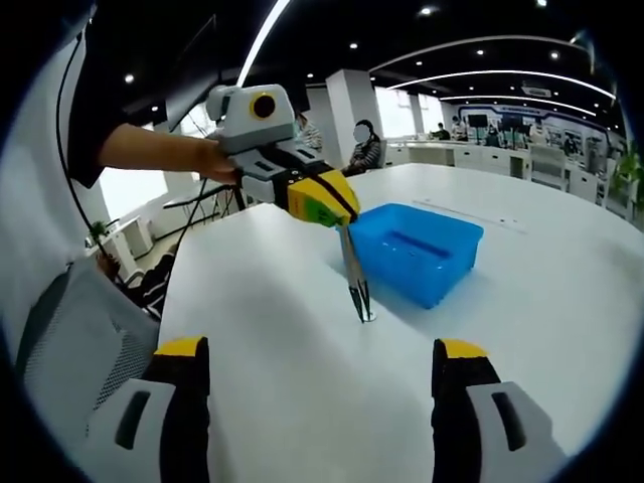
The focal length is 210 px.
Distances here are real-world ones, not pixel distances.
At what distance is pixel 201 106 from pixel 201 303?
4.644 m

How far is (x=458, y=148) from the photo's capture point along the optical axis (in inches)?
79.73

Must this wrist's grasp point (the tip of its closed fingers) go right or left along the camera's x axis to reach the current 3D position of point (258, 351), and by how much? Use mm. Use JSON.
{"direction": "left", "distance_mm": 67}

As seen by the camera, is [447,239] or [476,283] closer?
[476,283]

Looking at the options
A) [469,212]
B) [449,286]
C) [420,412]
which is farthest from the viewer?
[469,212]

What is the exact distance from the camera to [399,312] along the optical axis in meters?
0.197

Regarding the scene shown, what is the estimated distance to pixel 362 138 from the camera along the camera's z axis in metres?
2.167

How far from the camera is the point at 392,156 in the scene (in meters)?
3.075

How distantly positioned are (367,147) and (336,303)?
7.488ft

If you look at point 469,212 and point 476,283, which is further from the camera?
point 469,212

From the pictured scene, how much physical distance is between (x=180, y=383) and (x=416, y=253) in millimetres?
296

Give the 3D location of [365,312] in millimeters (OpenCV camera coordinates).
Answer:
(43, 67, 204)

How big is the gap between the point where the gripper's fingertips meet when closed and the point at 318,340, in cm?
6.6

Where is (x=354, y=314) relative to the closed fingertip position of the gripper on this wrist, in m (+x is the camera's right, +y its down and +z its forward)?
(0.028, 0.008, 0.082)

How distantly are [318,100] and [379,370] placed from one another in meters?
5.327

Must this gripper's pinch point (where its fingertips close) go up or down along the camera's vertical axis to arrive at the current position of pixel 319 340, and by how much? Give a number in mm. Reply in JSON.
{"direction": "down", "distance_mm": 27}

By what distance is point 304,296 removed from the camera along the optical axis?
0.250m

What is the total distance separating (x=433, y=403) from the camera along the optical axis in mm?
105

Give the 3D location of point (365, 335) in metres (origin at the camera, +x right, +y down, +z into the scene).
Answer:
(0.039, 0.082, 0.180)

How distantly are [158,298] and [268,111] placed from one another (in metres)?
0.785

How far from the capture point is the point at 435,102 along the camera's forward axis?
4998 mm

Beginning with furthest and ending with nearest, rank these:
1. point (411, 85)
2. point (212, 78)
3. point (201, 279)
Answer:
point (411, 85)
point (212, 78)
point (201, 279)

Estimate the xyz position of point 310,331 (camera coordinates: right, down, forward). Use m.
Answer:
(-0.013, 0.084, 0.197)

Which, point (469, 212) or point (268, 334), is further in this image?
point (469, 212)

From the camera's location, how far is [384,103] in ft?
14.607

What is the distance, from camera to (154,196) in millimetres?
3275

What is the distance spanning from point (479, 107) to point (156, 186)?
29.096 feet
